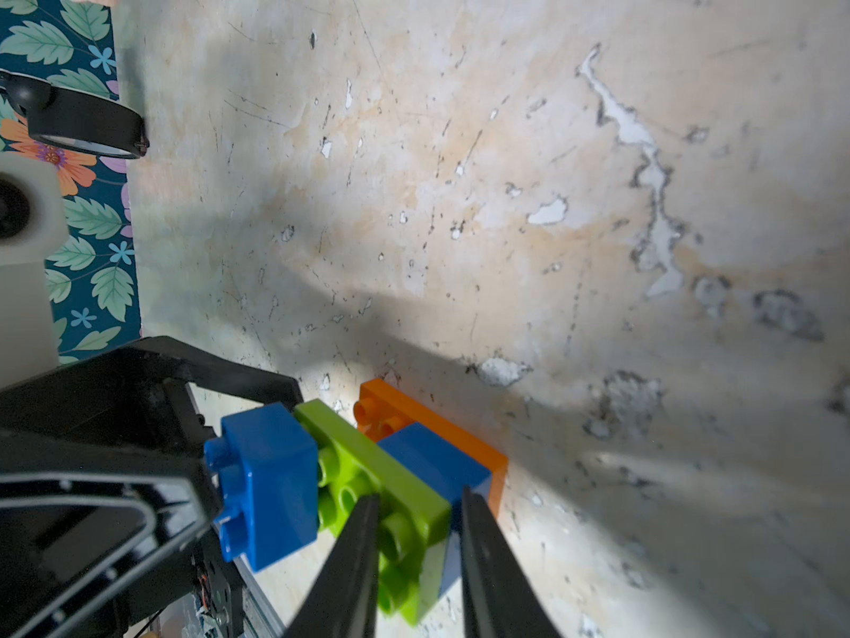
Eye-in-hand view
- Determine the axial distance between the fingertips and the orange brick at (385, 410). Give it in m. Roughly is fine.
= 0.04
- In the photo, does the blue brick at (262, 459) appear to the left of the hand?
= yes
- How far are you from the lime-green brick at (357, 470)? Measure from the fingertips. Give it in m. Roughly is fine.
= 0.02
- Is the orange brick at (385, 410) left or right of the gripper, and by how much, in m? Roughly is fine.
= left: 0.01
